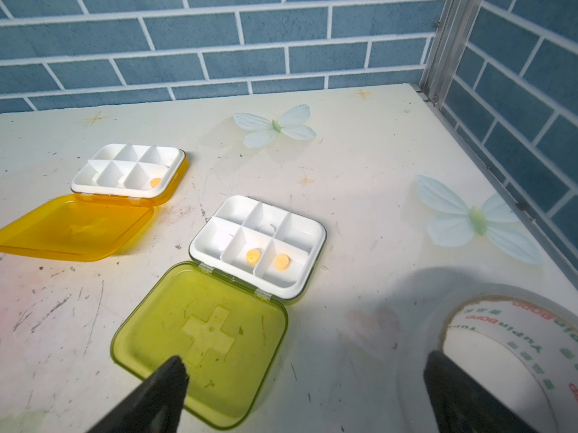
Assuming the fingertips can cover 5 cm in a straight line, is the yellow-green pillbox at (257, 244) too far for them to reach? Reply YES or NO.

YES.

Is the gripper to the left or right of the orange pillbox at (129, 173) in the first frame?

right

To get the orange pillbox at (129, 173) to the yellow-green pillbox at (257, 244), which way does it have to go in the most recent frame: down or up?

down

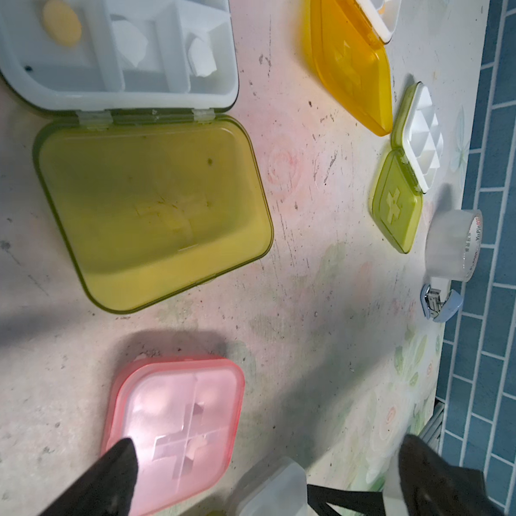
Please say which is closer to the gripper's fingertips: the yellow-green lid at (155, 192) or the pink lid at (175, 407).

pink lid

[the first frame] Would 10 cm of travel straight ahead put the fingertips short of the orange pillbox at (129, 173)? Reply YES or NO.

YES.

